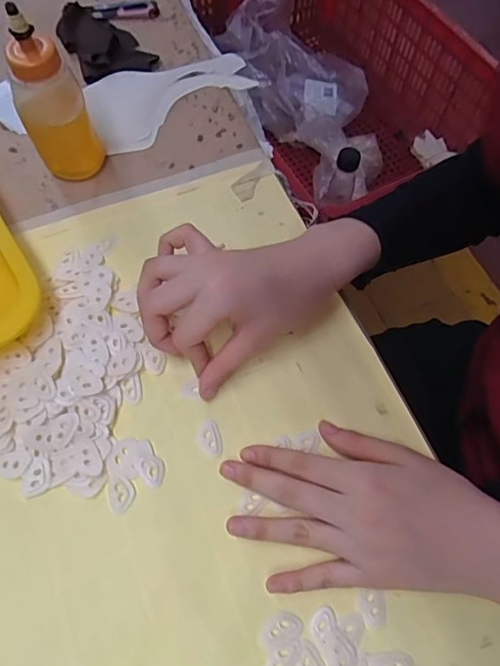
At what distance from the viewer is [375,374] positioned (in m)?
0.37

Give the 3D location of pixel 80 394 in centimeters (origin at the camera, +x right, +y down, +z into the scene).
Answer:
(-11.4, 4.1, 34.6)

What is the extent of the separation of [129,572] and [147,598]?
0.02 m

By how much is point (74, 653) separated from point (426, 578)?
20.7cm

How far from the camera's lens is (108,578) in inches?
12.33

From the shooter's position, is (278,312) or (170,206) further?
(170,206)

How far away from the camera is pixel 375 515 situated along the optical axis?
0.981 ft

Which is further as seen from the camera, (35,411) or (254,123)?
(254,123)

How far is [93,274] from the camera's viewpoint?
39.6 cm

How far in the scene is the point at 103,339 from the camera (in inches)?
14.48

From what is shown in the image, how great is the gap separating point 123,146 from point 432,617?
1.416 ft

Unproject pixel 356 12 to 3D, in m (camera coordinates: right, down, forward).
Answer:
(0.213, -0.640, 1.031)

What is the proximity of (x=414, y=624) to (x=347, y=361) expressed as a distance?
17.0 centimetres

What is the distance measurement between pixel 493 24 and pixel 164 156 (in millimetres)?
1885

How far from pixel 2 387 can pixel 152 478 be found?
0.12 m

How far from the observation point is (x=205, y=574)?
31.7 centimetres

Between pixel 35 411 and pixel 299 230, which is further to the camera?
pixel 299 230

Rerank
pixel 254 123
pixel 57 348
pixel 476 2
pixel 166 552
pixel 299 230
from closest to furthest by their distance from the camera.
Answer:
pixel 166 552 < pixel 57 348 < pixel 299 230 < pixel 254 123 < pixel 476 2

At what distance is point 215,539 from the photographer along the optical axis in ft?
1.07

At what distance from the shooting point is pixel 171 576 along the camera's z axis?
316 millimetres

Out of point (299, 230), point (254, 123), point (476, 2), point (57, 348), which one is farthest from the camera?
point (476, 2)

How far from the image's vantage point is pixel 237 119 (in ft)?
1.58

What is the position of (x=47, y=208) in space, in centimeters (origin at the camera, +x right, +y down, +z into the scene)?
(-17.0, -10.5, 43.2)
